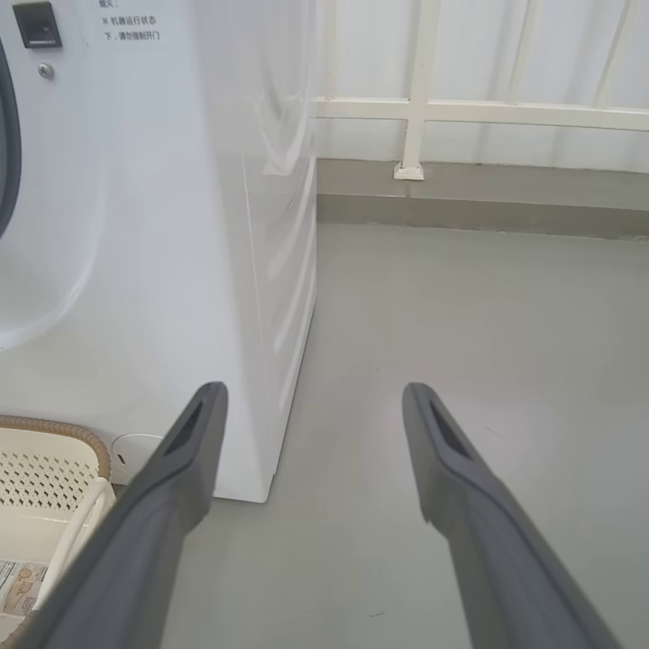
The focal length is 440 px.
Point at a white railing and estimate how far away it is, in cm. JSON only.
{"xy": [419, 109], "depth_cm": 93.3}
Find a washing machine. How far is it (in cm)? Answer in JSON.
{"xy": [106, 287], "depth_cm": 30.4}
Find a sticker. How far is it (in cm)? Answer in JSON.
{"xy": [6, 587], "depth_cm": 42.7}
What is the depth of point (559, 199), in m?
0.937
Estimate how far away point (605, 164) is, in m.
1.044
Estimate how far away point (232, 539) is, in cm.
45.8
